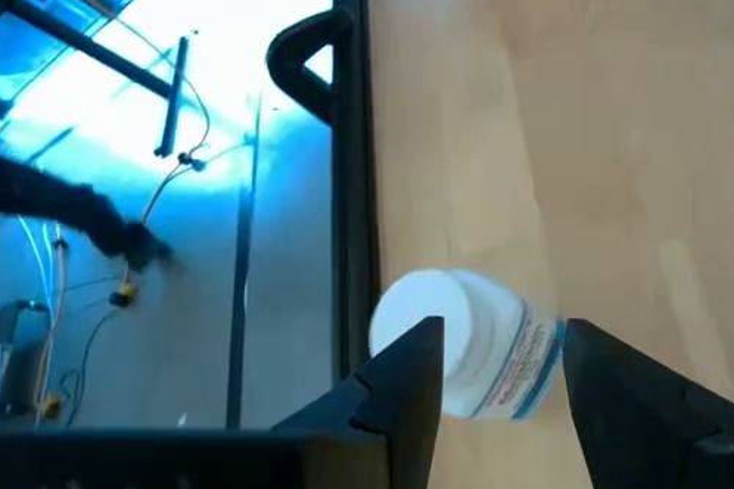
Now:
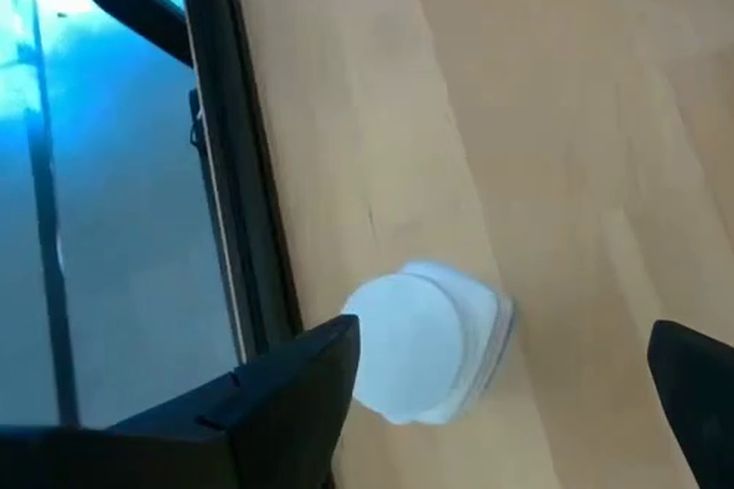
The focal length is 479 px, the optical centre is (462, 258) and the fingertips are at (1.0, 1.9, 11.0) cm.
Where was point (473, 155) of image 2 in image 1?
[542, 194]
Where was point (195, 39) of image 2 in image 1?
[335, 107]
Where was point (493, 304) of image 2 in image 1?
[518, 311]
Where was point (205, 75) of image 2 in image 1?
[337, 134]
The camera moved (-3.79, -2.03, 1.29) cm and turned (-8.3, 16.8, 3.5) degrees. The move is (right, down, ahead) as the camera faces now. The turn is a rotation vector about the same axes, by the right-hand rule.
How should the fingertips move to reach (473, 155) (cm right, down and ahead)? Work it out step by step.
Same point in image 1: (542, 194)
Lens distortion: small
Corrected for the turn = (542, 194) rotated by (8.3, -16.8, -3.5) degrees = (394, 121)
Parallax in x = 394 - 473 = -79 px
Pixels from centre = 394 - 462 = -68 px
Depth = (focal length * move right - pixels from centre * move ahead) / parallax = (479 * (-3.79) - (-68) * 1.29) / (-79) = (-1815.41 - (-87.72)) / (-79) = -1727.69 / (-79) = 21.9 cm
Right of the camera = (x - centre x) * depth / focal length = (473 - 462) * 21.9 / 479 = 0.5 cm
Down from the camera = (y - centre y) * depth / focal length = (155 - 258) * 21.9 / 479 = -4.7 cm
From the fingertips = (right, down, depth) - fingertips = (0.5, -4.7, 21.9) - (1.0, 1.9, 11.0) = (-0.5, -6.6, 10.9) cm
If I closed now, would that point be between the fingertips? no
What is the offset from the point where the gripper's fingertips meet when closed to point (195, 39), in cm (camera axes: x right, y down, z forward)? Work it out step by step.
Same point in image 1: (335, 107)
Lens distortion: small
Corrected for the turn = (335, 107) rotated by (8.3, -16.8, -3.5) degrees = (138, 12)
Parallax in x = 138 - 195 = -57 px
Pixels from centre = 138 - 462 = -324 px
Depth = (focal length * move right - pixels from centre * move ahead) / parallax = (479 * (-3.79) - (-324) * 1.29) / (-57) = (-1815.41 - (-417.96)) / (-57) = -1397.45 / (-57) = 24.5 cm
Right of the camera ≈ -13.8 cm
Down from the camera ≈ -11.4 cm
From the fingertips = (right, down, depth) - fingertips = (-13.8, -11.4, 24.5) - (1.0, 1.9, 11.0) = (-14.8, -13.3, 13.5) cm
If I closed now, would that point be between the fingertips? no
